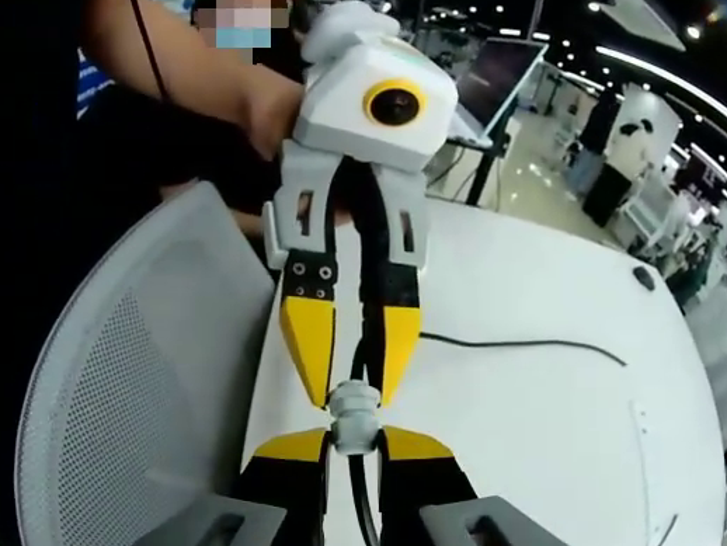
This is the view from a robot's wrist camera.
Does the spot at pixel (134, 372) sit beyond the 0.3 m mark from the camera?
No
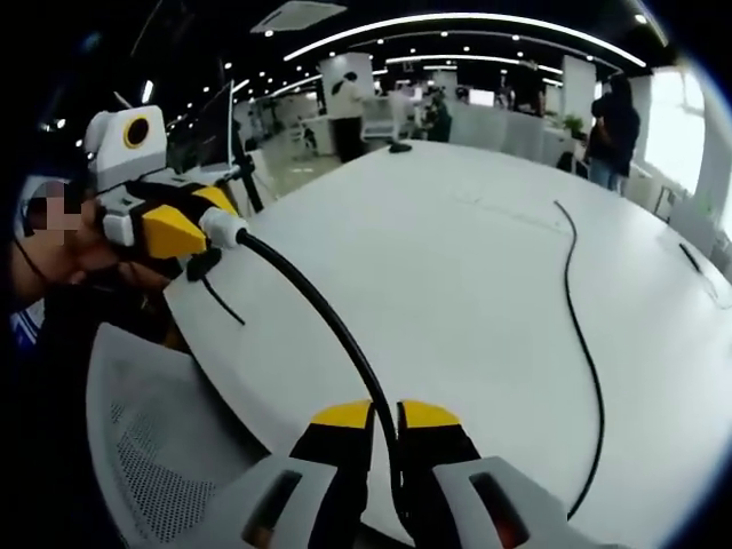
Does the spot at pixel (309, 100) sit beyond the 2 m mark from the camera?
Yes
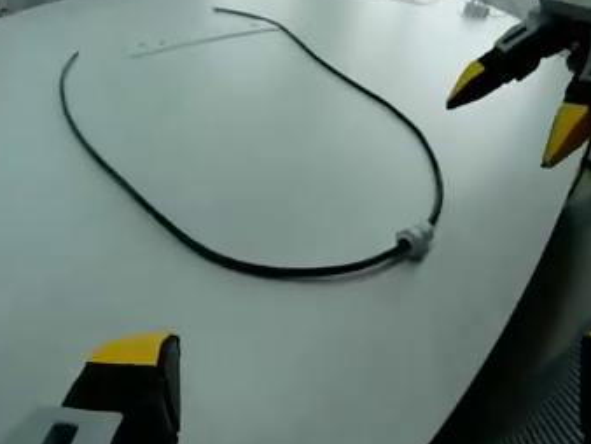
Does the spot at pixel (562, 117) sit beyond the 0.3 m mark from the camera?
No
